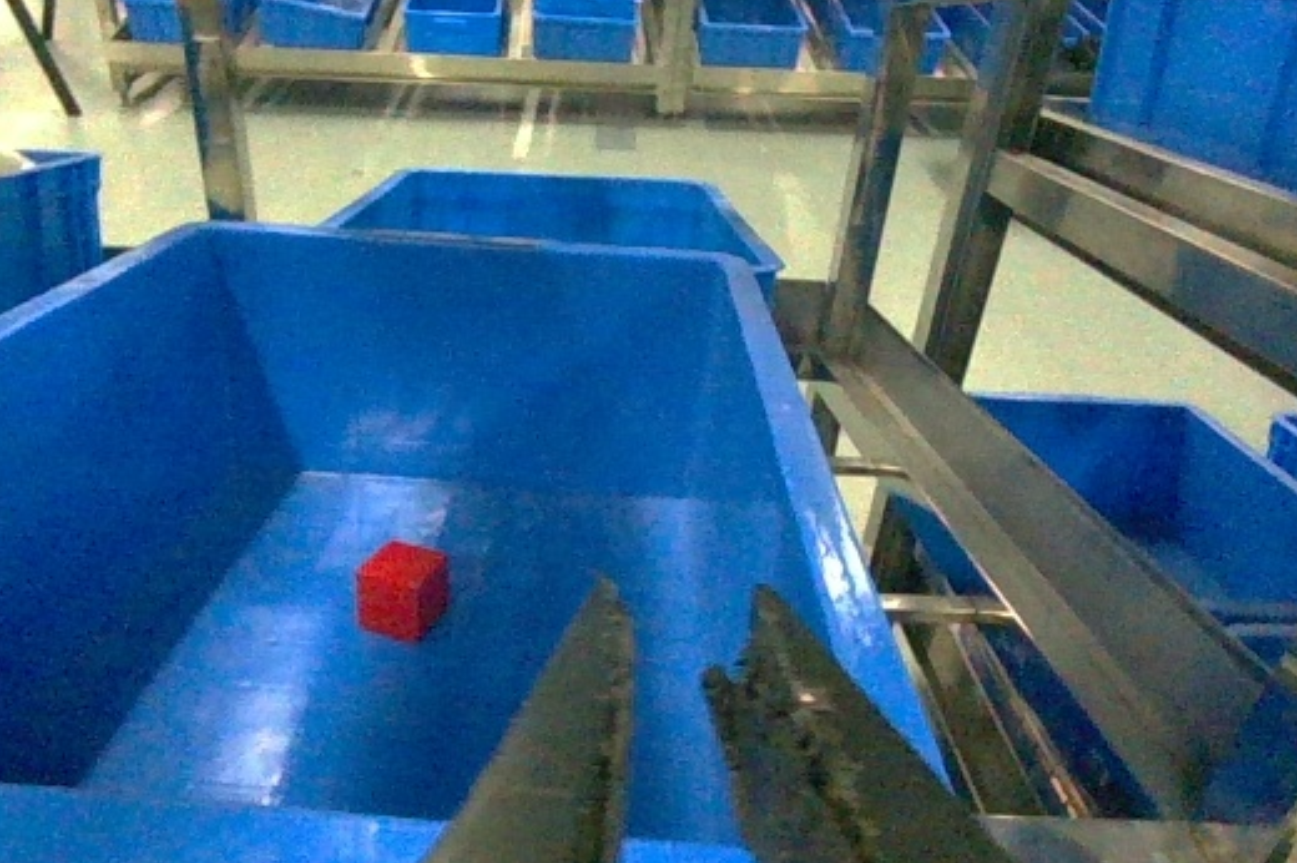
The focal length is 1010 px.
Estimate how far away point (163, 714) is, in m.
0.460
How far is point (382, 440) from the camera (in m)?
0.673
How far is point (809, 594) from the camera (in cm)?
29.0
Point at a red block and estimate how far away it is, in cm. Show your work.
Location: (402, 584)
Opposite edges: (402, 544), (402, 639)
Size in pixels = 639 - 544 = 95 px
Physical size: about 4.9 cm
Depth = focal length * physical size / size in pixels = 1010 * 4.9 / 95 = 52.1 cm
